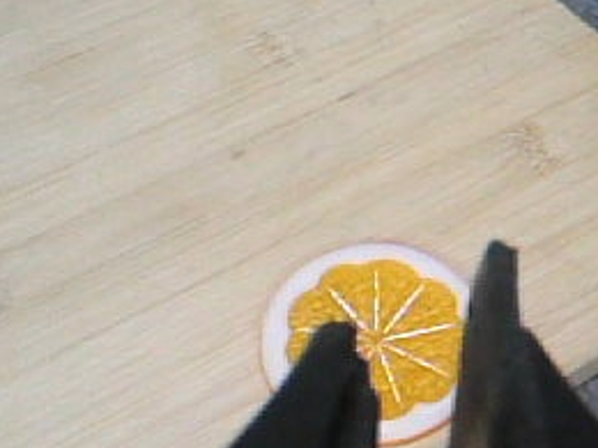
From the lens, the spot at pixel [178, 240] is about 316 mm away.
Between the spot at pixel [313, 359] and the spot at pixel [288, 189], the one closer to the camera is the spot at pixel [313, 359].
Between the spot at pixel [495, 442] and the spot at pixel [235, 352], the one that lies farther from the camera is the spot at pixel [235, 352].
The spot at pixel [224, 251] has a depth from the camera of 313 mm.
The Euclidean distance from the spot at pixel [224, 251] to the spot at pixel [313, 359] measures 202 mm.
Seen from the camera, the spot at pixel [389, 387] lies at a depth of 283 mm.
